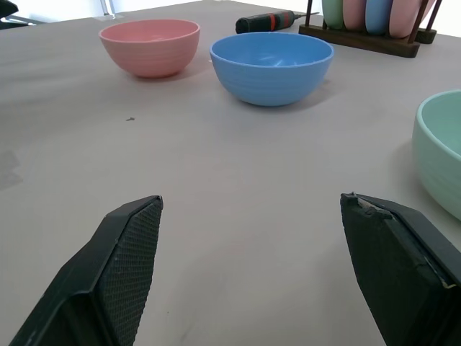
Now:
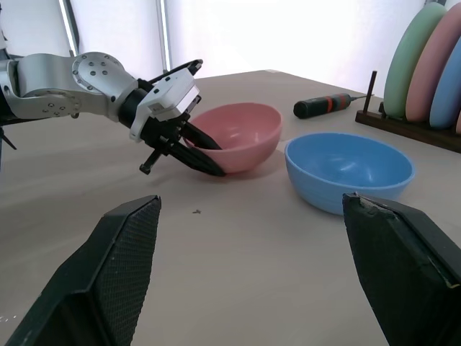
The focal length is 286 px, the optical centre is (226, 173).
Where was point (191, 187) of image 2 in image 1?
[125, 101]
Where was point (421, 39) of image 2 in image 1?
out of view
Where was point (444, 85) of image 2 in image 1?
out of view
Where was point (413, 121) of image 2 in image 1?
[351, 29]
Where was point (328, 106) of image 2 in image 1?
[270, 22]
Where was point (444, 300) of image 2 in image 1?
on the gripper
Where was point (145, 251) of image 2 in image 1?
on the gripper
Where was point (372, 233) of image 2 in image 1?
on the gripper
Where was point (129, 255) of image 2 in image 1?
on the gripper
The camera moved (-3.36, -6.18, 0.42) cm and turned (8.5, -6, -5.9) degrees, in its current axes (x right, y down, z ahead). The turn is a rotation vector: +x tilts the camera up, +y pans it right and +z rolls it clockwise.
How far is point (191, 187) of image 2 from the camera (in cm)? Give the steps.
Same point in image 1: (125, 101)
Lens distortion: small
Corrected for the turn = (125, 101) rotated by (-8.5, 6, 5.9) degrees = (165, 138)
Parallax in y = 138 - 187 = -49 px
Pixels from centre = 138 - 173 = -35 px
Depth = (focal length × move down - pixels from centre × move ahead) / parallax = (286 × (-6.18) - (-35) × 0.42) / (-49) = (-1767.48 - (-14.7)) / (-49) = -1752.78 / (-49) = 35.8 cm
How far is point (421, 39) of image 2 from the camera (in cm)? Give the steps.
Same point in image 1: out of view, so can't triangulate
Depth ≈ 43.7 cm
